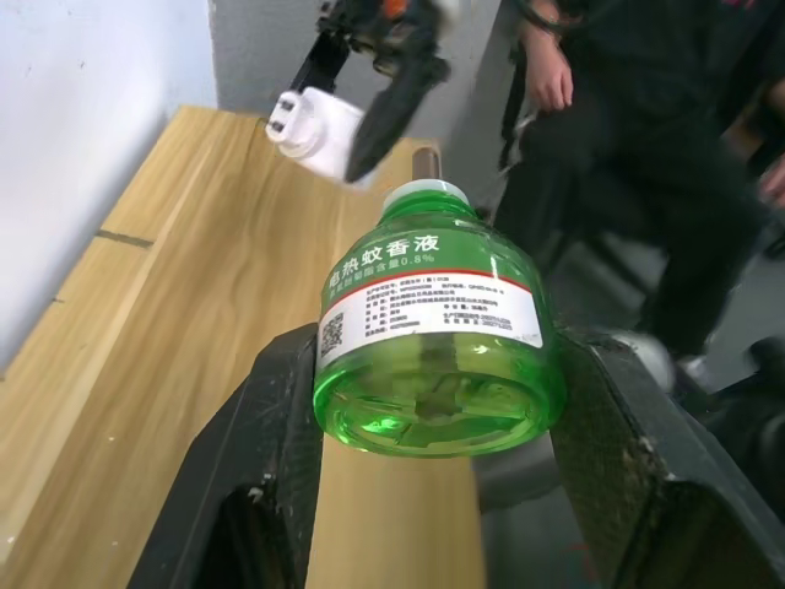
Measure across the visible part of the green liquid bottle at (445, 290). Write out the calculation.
Physical size ~ 5.8 cm
Endpoints: (436, 457), (452, 184)
Size in pixels = sqrt((452 - 436)**2 + (457 - 184)**2) = 273 px
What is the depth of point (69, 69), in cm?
37.6
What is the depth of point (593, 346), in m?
0.07
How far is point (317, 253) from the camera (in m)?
0.42
